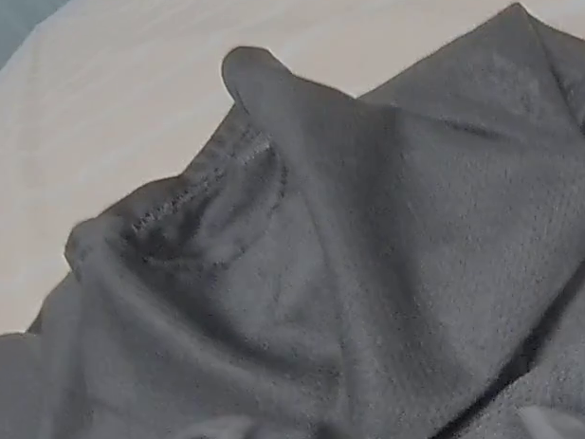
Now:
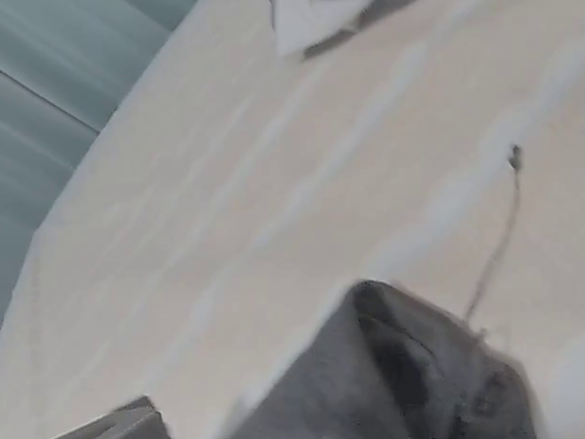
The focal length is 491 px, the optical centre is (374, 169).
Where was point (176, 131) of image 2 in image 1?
out of view
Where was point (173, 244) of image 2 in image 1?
[251, 12]
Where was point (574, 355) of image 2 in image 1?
out of view
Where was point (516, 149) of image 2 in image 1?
out of view
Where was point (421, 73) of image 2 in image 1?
out of view
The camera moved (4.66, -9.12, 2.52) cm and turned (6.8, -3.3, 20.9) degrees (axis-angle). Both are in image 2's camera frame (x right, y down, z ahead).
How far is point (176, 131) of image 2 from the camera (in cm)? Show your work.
Same point in image 1: out of view, so can't triangulate
Estimated depth ≈ 49.9 cm
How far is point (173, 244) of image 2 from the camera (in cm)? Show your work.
Same point in image 1: (251, 12)
Lens distortion: too large to triangulate
Estimated depth ≈ 33.4 cm
